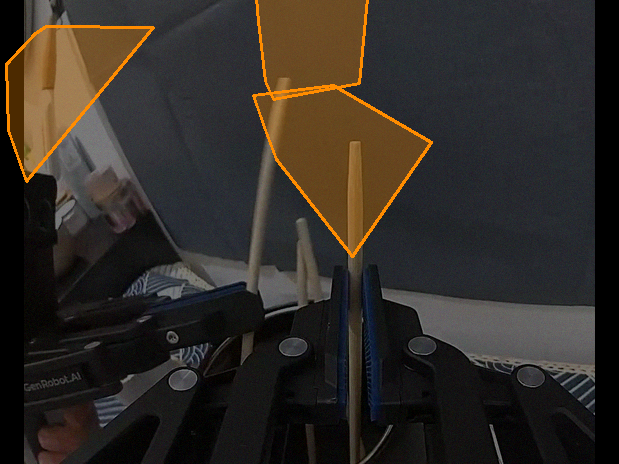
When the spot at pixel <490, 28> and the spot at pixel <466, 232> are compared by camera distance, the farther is the spot at pixel <466, 232>.
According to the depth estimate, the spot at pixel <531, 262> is 24.9cm from the camera.
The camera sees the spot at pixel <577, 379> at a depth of 21.3cm.
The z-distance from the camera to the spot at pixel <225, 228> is 44.7cm.
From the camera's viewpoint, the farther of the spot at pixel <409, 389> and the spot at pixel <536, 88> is the spot at pixel <536, 88>.
